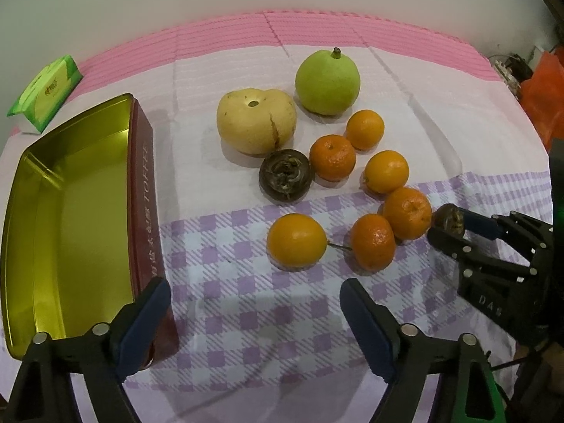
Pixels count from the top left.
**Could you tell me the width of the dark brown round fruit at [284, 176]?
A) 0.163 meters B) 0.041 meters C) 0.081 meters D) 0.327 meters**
B

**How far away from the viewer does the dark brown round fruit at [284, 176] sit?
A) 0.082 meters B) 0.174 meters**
B

